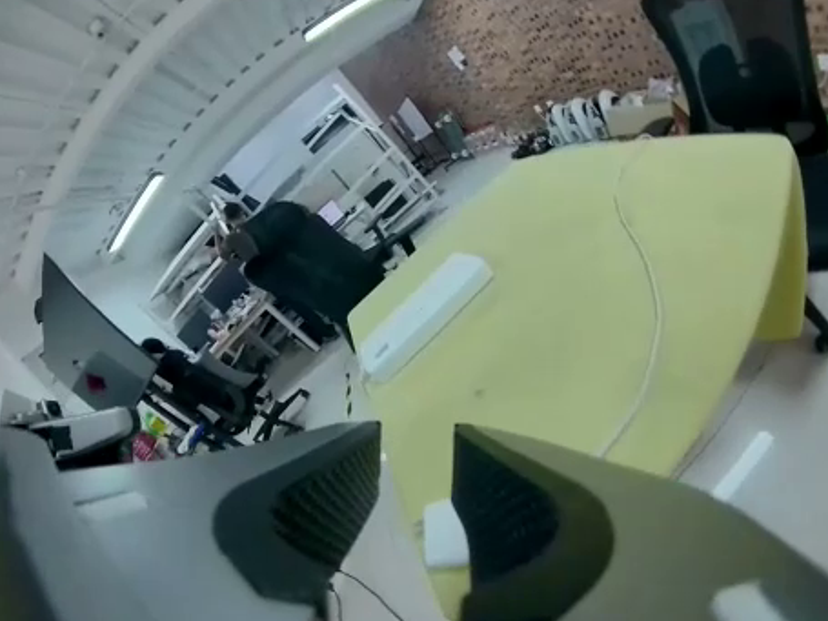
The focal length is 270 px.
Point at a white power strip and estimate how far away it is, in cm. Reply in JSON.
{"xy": [428, 314], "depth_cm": 35.9}
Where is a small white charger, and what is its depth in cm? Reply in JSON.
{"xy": [443, 536], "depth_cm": 15.5}
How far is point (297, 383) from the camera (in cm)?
240.3
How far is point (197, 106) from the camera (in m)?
2.26
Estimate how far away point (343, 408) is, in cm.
167.3
